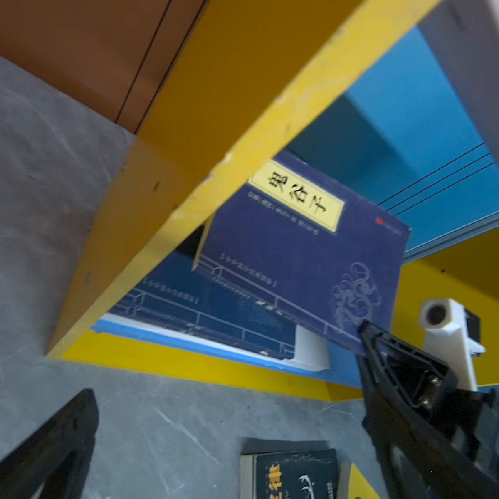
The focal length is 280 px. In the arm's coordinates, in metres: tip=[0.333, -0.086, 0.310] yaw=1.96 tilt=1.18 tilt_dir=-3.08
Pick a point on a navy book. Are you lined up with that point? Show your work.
Navy book: at (301, 246)
Spot straight below the gripper: (49, 438)
Offset right in the picture ~ 0.102 m
Offset up in the picture ~ 0.123 m
Picture right, in the arm's axes = (cos(yaw), sin(yaw)) = (cos(1.96), sin(1.96)) = (-0.379, 0.925)
Picture up, in the arm's axes = (-sin(yaw), cos(yaw)) = (-0.925, -0.379)
Move = offset right * picture right + offset up * picture up = 0.102 * (-0.379, 0.925) + 0.123 * (-0.925, -0.379) = (-0.152, 0.048) m
Goal = tip + move = (0.333, -0.086) + (-0.152, 0.048) = (0.181, -0.038) m
Length of the move = sqrt((-0.152)**2 + 0.048**2) = 0.159 m
Lined up (within 0.02 m)? 0.159 >= 0.02, so no
